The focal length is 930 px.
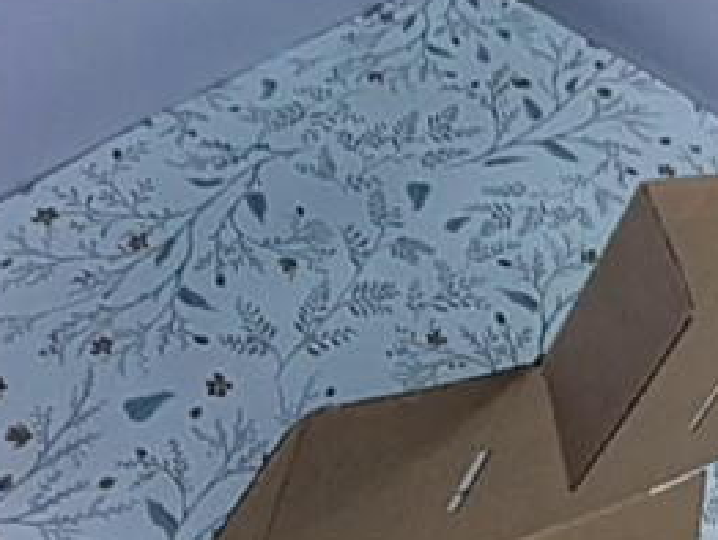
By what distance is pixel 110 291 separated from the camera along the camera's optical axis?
24.07 inches

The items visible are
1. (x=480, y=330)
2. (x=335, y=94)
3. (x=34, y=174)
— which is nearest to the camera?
(x=480, y=330)

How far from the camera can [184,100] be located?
745mm

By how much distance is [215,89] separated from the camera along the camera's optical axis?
75.4cm

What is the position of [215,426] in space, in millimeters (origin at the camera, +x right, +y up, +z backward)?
(-87, -93, -551)

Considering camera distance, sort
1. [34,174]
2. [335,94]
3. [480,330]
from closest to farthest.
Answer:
[480,330] < [34,174] < [335,94]

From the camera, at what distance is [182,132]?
2.354ft

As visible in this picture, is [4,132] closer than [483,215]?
Yes

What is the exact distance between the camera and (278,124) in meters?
0.73

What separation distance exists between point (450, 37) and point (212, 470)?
47.1 cm

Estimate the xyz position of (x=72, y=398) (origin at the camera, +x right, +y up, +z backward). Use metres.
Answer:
(-0.176, -0.080, -0.555)

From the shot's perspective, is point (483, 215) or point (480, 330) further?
point (483, 215)

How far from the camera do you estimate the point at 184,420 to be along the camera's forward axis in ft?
1.81

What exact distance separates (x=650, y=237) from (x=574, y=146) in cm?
54.8

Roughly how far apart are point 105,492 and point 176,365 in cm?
9.6

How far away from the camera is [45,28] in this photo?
0.60 meters

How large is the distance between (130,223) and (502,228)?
0.27 meters

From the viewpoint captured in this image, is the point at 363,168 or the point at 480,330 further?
the point at 363,168

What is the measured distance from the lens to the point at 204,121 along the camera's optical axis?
0.73m

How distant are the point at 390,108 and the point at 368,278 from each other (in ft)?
0.60

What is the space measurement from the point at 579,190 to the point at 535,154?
49 millimetres

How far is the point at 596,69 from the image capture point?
808 mm

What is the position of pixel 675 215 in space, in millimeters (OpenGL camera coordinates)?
(74, 12, -208)
